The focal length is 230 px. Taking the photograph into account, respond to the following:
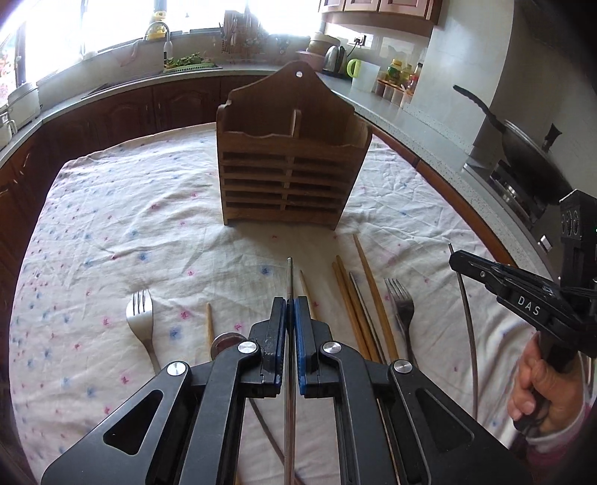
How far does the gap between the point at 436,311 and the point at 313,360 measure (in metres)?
0.24

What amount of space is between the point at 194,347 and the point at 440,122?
0.97 m

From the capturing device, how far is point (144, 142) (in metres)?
0.38

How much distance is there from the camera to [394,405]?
0.163 ft

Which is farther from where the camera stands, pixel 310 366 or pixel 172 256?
pixel 172 256

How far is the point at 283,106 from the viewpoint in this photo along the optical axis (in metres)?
0.22

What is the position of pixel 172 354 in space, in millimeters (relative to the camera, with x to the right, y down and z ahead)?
(-98, 94, 164)

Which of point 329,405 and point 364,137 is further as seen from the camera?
point 364,137

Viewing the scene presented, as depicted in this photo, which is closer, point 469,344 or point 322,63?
point 469,344

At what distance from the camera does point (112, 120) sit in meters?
0.79

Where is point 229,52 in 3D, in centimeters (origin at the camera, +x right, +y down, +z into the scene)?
(-36.9, -123.0, 105.8)

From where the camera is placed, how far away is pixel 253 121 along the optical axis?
0.23 m

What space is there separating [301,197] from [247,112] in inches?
4.47

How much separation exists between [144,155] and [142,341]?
13.73 inches

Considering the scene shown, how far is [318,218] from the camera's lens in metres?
0.28

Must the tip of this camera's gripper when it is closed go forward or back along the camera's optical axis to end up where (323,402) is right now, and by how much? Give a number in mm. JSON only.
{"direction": "forward", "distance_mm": 27}

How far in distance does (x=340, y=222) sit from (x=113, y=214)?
12.37 inches

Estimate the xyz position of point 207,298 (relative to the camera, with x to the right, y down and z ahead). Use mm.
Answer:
(-76, 51, 205)

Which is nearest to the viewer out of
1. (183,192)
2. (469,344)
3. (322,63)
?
(469,344)

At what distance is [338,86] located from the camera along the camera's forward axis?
826 mm

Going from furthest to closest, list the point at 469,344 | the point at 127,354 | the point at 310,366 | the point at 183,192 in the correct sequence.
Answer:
the point at 183,192 > the point at 469,344 > the point at 127,354 > the point at 310,366

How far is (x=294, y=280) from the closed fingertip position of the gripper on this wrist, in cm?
10.2

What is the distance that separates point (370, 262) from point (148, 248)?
26.1 cm

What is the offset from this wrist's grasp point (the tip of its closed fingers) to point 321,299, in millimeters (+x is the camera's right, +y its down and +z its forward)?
(34, 19, 93)

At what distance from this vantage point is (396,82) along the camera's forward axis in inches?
35.16

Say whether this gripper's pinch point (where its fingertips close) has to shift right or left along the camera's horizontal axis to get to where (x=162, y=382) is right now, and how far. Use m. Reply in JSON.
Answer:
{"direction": "left", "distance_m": 0.036}

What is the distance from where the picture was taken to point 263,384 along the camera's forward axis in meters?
0.06
